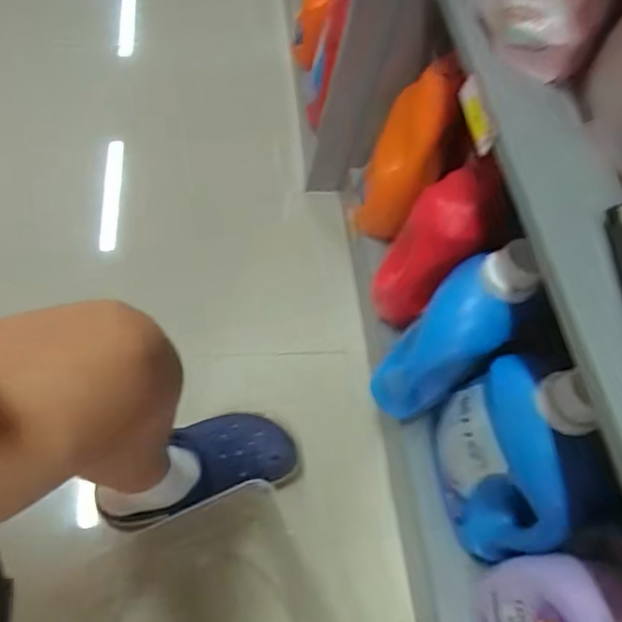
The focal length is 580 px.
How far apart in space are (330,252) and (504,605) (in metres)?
0.62

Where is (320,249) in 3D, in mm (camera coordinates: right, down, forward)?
(13, -124, 1127)

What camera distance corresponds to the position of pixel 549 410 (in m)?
0.64

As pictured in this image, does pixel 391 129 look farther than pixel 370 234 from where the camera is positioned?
No

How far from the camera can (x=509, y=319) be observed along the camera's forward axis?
0.70 meters

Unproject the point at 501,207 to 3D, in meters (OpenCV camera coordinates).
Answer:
(0.213, -0.124, 0.702)

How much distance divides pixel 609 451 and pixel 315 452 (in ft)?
1.38

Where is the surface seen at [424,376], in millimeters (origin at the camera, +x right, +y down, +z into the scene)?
(134, 77, 762)

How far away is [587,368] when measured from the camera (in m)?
0.60

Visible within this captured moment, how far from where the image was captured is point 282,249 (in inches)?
46.61

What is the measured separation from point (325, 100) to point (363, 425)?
0.55 metres

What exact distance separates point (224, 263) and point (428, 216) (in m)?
0.55

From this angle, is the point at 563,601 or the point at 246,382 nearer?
the point at 563,601

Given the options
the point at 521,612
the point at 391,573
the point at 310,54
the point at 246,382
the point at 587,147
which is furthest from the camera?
the point at 310,54

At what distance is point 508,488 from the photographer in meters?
0.74

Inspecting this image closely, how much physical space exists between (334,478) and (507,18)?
645 mm

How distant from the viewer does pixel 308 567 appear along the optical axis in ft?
2.85

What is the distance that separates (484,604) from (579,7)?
63.9cm

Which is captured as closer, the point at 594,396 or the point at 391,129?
the point at 594,396

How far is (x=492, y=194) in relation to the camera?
71.1cm

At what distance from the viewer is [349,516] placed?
2.914ft

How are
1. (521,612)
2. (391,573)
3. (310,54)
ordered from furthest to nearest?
(310,54)
(391,573)
(521,612)

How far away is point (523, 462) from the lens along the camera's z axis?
27.51 inches
